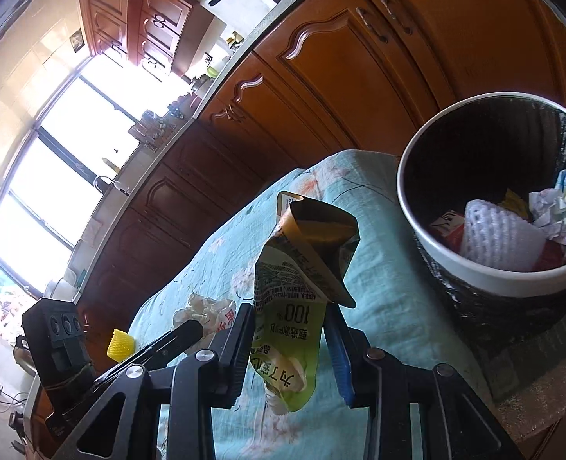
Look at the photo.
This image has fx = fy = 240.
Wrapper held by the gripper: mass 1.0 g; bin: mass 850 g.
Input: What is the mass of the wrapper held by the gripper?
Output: The wrapper has a mass of 1.0 g.
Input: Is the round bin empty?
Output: No, there is rubbish in it.
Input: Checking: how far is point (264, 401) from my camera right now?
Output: 16.5 centimetres.
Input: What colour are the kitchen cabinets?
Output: The kitchen cabinets are reddish brown.
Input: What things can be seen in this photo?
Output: Gripper, green and brown wrapper, crumpled paper, waste bin, cabinets, cloth-covered surface, windows, yellow sponge-like object
